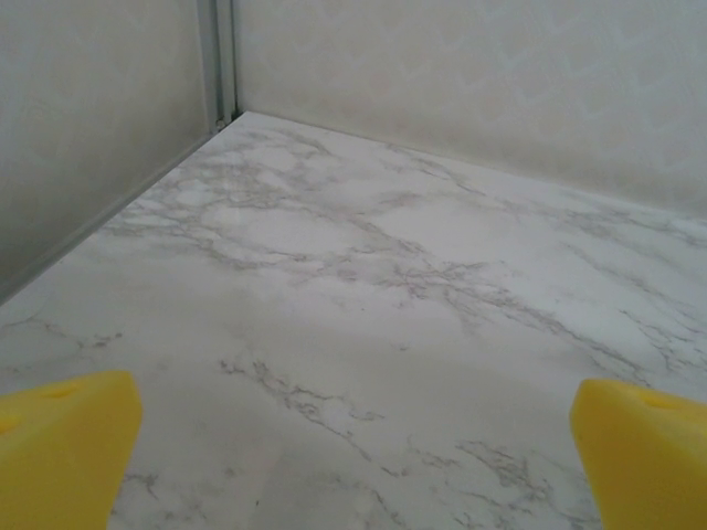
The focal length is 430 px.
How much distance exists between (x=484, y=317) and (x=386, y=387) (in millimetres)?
96

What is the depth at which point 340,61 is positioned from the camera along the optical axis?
479 millimetres

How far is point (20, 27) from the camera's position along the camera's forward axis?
0.279m

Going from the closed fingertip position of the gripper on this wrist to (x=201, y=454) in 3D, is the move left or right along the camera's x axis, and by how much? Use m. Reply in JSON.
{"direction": "left", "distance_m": 0.075}

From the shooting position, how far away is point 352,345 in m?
0.272

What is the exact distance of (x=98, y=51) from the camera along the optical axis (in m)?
0.342

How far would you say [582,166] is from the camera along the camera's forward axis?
47.6 centimetres

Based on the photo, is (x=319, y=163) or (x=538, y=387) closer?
(x=538, y=387)

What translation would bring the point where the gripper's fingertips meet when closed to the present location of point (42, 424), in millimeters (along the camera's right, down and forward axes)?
(-50, -4, -27)

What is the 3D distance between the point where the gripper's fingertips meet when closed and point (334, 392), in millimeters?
156

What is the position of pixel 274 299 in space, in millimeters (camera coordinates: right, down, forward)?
(-52, 25, 292)

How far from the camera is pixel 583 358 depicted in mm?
286

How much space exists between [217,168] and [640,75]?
411 mm

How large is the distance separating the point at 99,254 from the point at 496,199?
1.142 ft

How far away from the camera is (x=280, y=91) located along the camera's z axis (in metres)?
0.522

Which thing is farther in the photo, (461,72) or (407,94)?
(407,94)

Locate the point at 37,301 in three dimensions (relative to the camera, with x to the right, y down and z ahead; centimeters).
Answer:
(-19.6, 2.4, 26.7)

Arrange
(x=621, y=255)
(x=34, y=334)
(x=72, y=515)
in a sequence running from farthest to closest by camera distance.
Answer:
(x=621, y=255) > (x=34, y=334) > (x=72, y=515)

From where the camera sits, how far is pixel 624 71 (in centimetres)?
40.8

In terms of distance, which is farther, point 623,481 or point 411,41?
point 411,41

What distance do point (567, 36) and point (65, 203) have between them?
472 mm

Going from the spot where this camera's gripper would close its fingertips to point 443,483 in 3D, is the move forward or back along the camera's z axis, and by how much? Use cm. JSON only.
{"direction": "forward", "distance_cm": 11.9}

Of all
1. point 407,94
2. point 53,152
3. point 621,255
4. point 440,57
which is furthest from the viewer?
point 407,94

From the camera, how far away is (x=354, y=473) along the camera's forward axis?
8.36 inches

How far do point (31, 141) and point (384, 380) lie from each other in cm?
30.0

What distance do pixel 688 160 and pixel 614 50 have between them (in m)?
0.145

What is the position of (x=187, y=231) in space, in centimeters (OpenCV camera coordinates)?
(-12.8, -2.5, 33.4)
